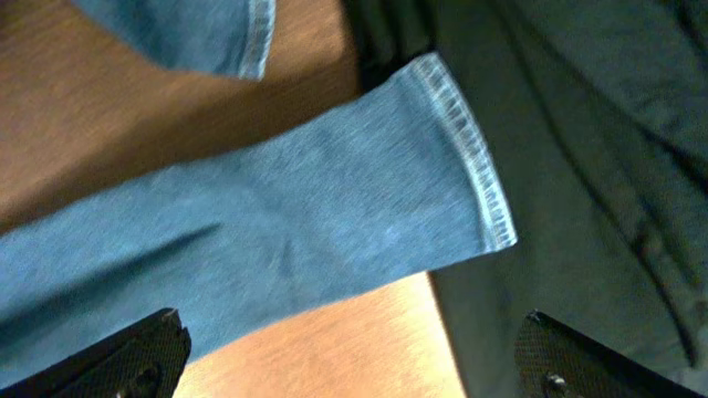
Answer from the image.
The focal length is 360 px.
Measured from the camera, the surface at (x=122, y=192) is twenty-four centimetres away.
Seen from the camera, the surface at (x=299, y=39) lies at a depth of twenty-five centimetres.
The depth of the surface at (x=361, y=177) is twenty-four centimetres.
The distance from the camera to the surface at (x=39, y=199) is twenty-four centimetres.
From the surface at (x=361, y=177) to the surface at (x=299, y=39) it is ten centimetres.
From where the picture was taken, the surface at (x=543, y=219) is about twenty-five centimetres away.
